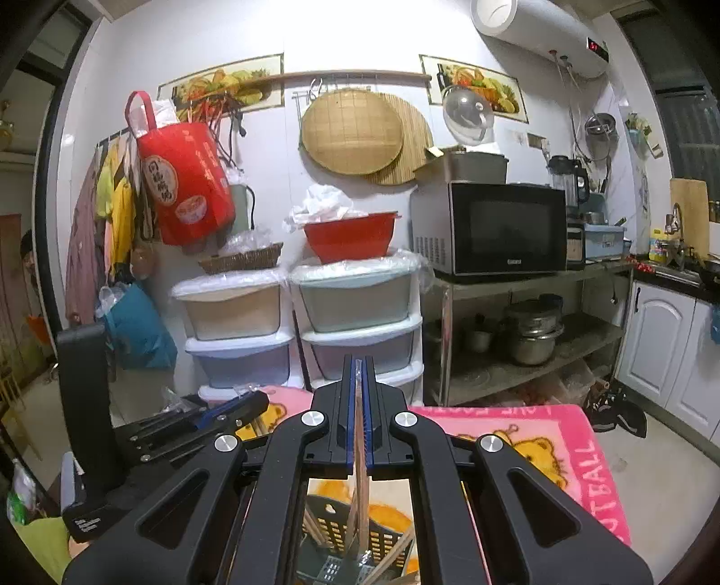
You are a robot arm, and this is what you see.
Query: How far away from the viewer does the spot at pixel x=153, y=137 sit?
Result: Depth: 53.3 centimeters.
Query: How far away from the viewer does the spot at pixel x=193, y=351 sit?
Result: Depth: 68.7 centimeters.
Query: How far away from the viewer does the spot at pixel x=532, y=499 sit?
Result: Depth: 4.6 centimeters.
